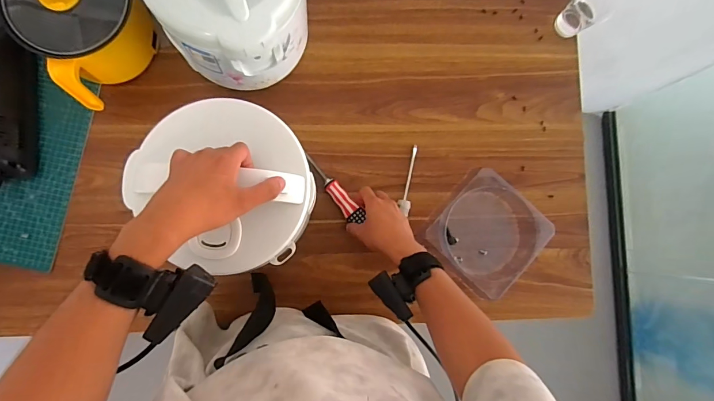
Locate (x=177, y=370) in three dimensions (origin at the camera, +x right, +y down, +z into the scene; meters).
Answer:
(-0.213, 0.202, 0.436)

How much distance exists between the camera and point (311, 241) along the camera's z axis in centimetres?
62.1

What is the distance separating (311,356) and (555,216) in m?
0.520

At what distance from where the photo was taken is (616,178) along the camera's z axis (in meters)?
1.510

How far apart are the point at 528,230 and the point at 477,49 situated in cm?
34.0

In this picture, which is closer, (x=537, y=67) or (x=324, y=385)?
(x=324, y=385)

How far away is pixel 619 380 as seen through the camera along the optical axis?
142.4 centimetres

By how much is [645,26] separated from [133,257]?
166.1 centimetres

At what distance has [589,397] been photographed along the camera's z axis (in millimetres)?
1452

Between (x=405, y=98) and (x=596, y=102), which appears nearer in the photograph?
(x=405, y=98)

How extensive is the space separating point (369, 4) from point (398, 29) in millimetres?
69

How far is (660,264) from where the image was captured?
4.291 ft

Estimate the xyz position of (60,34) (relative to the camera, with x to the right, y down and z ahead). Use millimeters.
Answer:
(-440, -247, 547)

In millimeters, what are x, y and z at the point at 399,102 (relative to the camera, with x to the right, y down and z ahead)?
(75, -173, 674)

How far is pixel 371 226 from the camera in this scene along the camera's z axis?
545mm

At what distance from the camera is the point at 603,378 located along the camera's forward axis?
1.451 metres

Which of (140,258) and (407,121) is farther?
(407,121)

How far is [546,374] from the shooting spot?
1.521 m

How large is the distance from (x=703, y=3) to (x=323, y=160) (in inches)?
50.47

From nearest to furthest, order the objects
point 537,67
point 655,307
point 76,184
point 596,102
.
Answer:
point 76,184, point 537,67, point 655,307, point 596,102

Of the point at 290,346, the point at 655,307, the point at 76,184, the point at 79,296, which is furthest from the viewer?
the point at 655,307

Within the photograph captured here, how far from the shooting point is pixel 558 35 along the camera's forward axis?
0.723 metres

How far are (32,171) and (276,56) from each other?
17.68 inches
